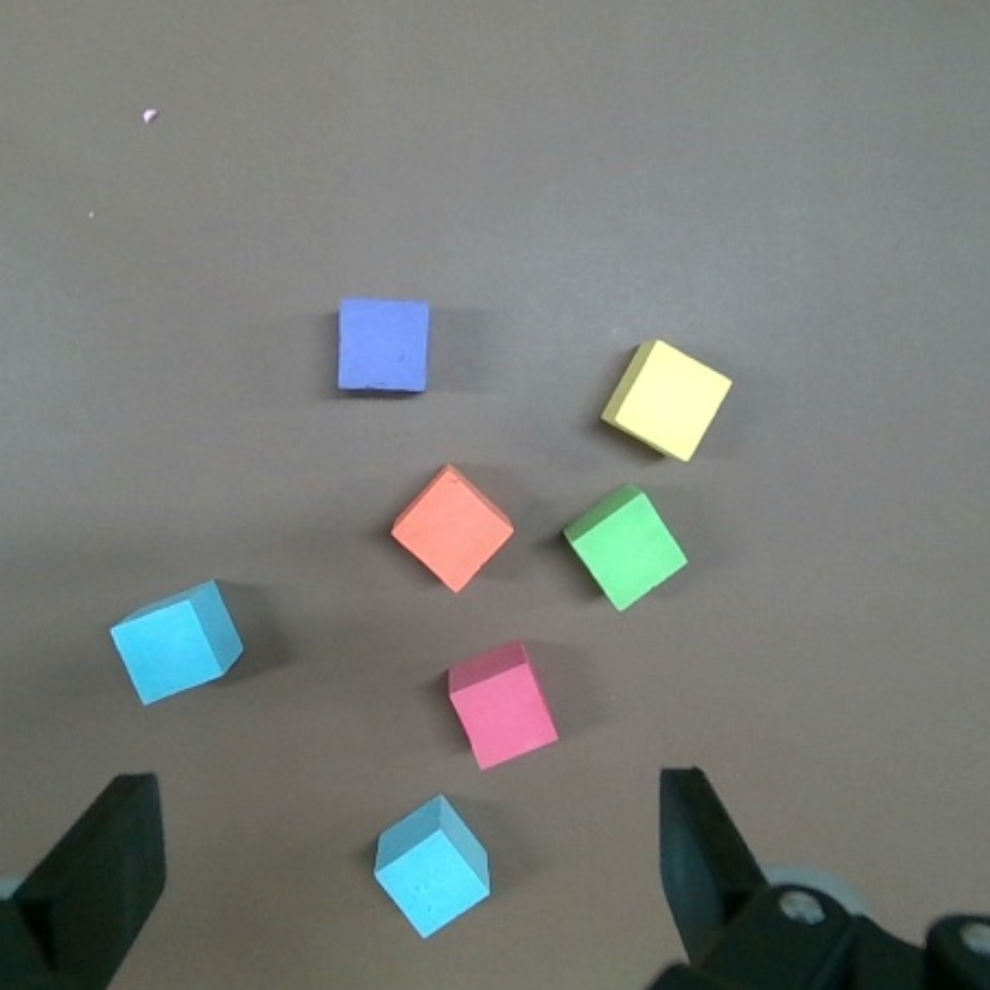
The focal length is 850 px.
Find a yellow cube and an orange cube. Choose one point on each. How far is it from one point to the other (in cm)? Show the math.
Yellow cube: at (665, 403), depth ≈ 56.4 cm
Orange cube: at (451, 525), depth ≈ 57.2 cm
Gap across the image ≈ 16.5 cm
Depth gap = 57.2 - 56.4 = 0.8 cm
Straight-line distance = √(gap across the image² + depth gap²) = √(16.5² + 0.8²) = 16.5 cm
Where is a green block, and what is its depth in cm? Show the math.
Pixel: (621, 540)
Edges: (591, 570), (660, 521)
Size in the image = √((660 - 591)² + (570 - 521)²) = 85 px
Actual size ≈ 5.7 cm
Depth = focal length · actual size / size in the image = 850 · 5.7 / 85 = 57.0 cm
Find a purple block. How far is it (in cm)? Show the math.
Pixel: (383, 333)
Edges: (383, 300), (383, 390)
Size in the image = 390 - 300 = 90 px
Actual size ≈ 5.9 cm
Depth = focal length · actual size / size in the image = 850 · 5.9 / 90 = 55.7 cm
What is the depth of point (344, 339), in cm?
56.2
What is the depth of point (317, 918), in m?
0.66
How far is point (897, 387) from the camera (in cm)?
62.1
